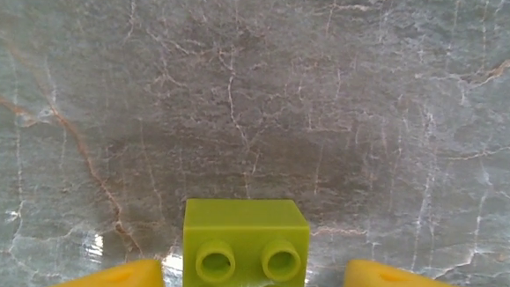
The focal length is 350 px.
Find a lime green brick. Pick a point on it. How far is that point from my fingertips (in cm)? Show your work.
Where the fingertips would meet: pixel (252, 276), depth ≈ 9.4 cm
Lime green brick: pixel (246, 246), depth ≈ 8.5 cm
Ahead = object depth - fingertip depth = 8.5 - 9.4 = -0.9 cm
Right of the fingertips ≈ -0.2 cm
Down from the fingertips ≈ -1.1 cm
Total distance = √(ahead² + right² + down²) = √((-0.9)² + (-0.2)² + (-1.1)²) = 1.4 cm
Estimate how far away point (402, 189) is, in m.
0.109
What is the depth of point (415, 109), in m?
0.103
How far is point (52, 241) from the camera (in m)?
0.099
